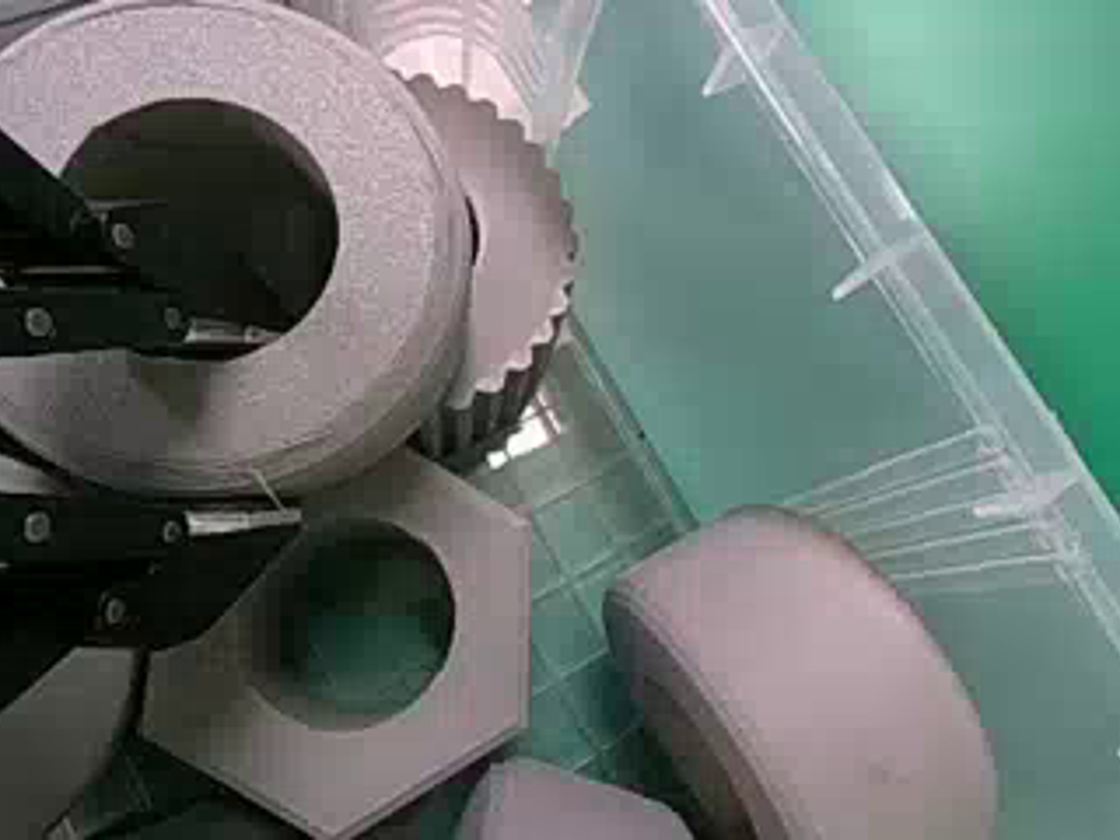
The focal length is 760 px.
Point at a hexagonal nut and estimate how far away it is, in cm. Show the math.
Location: (330, 768)
Edge pixels: (243, 793), (511, 512)
Size in the image = sqrt((511 - 243)^2 + (793 - 512)^2) = 388 px
Actual size ≈ 8.6 cm
Distance = focal length * actual size / size in the image = 760 * 8.6 / 388 = 16.8 cm
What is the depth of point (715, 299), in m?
0.181
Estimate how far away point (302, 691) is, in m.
0.207
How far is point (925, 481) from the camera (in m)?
0.145
